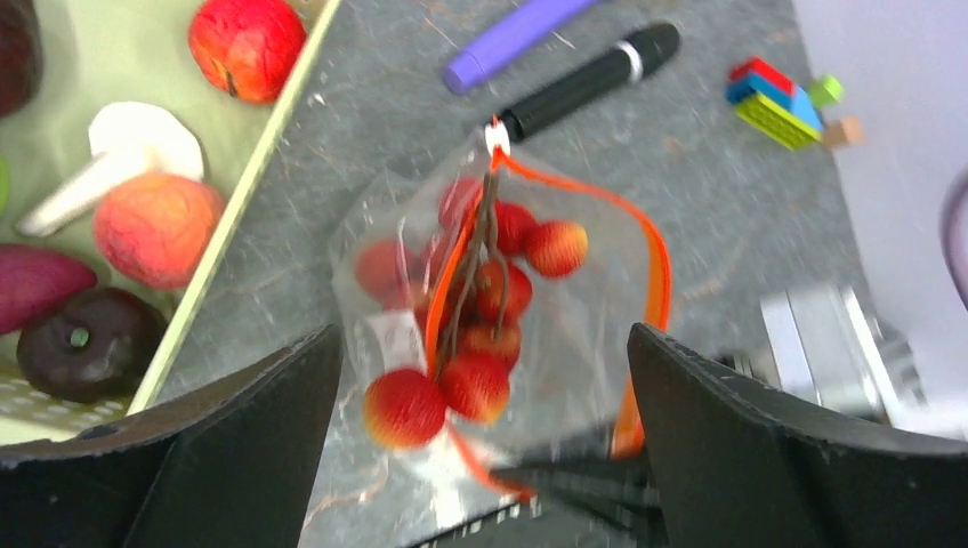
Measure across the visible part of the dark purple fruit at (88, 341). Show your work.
Actual span: about 5.8 cm
Opposite edges: (60, 398), (115, 288)
Span in the image = sqrt((115 - 60)^2 + (398 - 288)^2) = 123 px
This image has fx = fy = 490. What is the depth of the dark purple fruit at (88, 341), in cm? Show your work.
Distance = focal length * actual span / span in the image = 490 * 5.8 / 123 = 23.1 cm
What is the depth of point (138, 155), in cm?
28.4
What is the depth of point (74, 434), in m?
0.220
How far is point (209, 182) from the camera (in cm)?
32.5
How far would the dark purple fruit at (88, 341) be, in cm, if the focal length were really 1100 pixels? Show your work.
Distance = focal length * actual span / span in the image = 1100 * 5.8 / 123 = 51.9 cm
